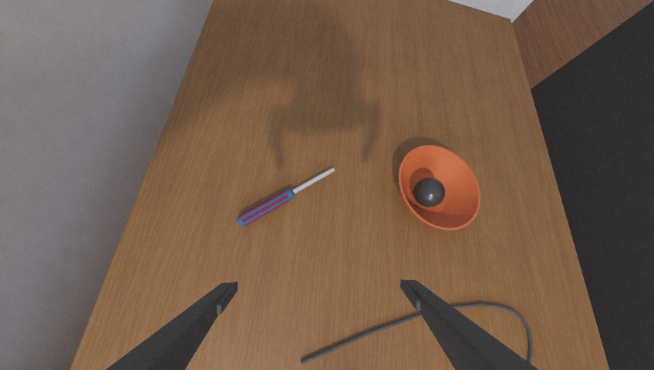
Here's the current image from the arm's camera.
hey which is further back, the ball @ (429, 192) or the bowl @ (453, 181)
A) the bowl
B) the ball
A)

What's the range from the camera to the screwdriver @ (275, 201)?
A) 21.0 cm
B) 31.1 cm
B)

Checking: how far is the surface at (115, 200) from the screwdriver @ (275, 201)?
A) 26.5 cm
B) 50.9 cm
A)

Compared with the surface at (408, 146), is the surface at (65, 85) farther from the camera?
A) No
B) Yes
A)

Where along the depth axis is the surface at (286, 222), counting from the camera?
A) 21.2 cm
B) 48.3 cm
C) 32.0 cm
C)

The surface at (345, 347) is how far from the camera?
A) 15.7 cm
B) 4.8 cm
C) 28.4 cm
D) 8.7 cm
C)

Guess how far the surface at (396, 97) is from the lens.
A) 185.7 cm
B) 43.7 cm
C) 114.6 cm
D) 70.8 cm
B)

